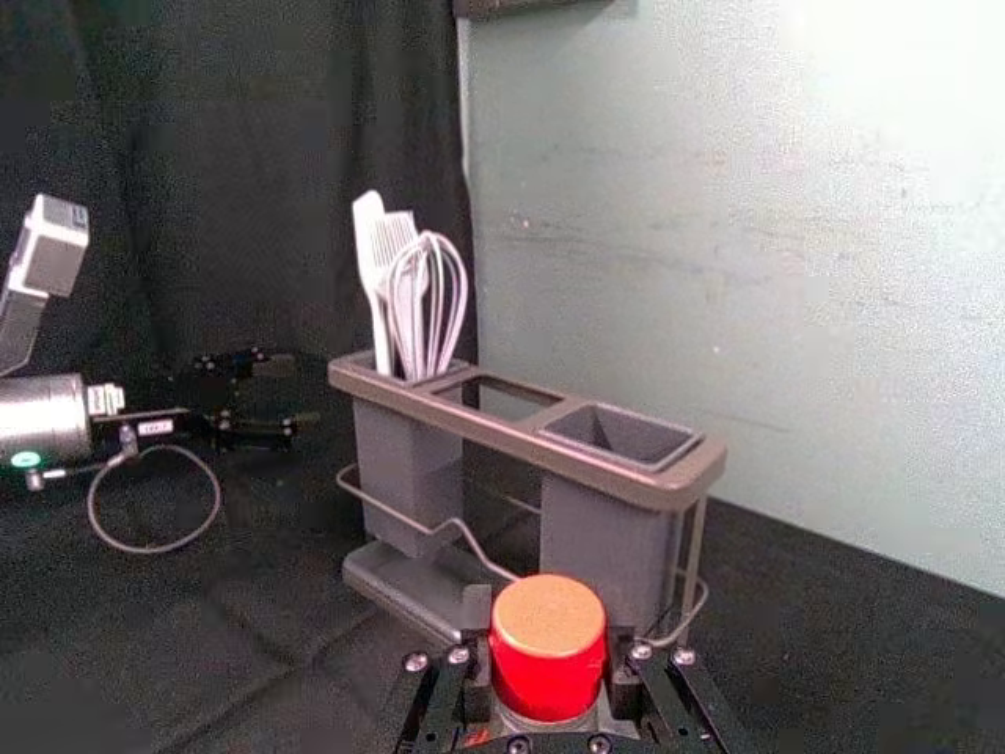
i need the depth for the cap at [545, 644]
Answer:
approx. 133 mm
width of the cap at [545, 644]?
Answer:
approx. 26 mm
